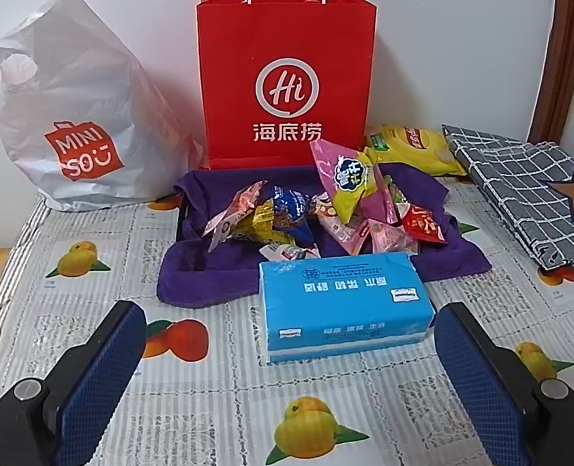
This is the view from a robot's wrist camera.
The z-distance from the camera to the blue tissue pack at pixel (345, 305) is 35 centimetres.
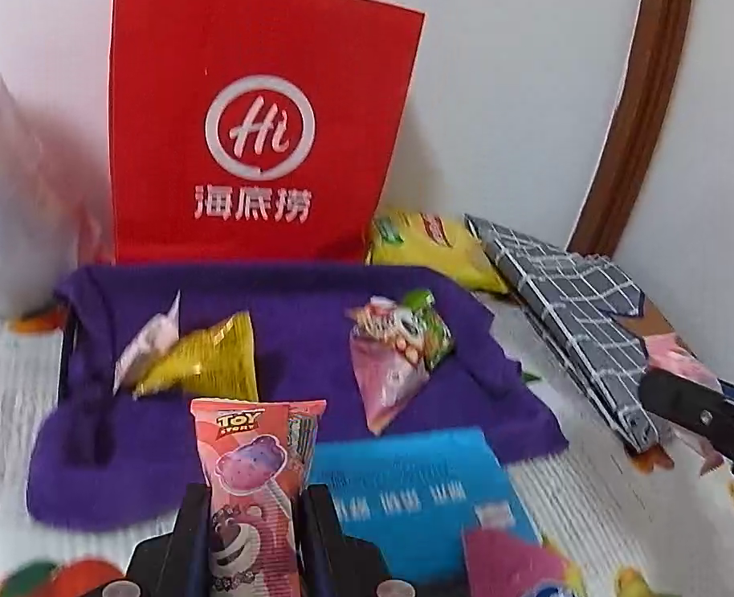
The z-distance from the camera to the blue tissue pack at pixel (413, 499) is 23 centimetres.
